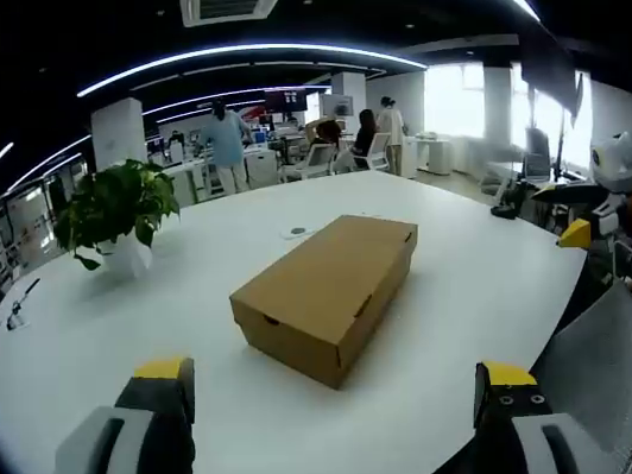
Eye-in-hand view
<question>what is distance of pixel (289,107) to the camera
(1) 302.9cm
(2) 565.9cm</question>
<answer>1</answer>
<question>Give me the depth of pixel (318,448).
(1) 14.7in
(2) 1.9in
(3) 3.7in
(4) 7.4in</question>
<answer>4</answer>
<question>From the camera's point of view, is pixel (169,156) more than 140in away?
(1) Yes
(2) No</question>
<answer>1</answer>
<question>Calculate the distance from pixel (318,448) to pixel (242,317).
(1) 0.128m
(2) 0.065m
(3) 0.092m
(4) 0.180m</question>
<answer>4</answer>
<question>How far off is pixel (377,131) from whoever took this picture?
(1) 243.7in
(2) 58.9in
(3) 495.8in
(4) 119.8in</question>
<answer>4</answer>
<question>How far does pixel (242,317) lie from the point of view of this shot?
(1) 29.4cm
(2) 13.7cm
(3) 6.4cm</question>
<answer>1</answer>
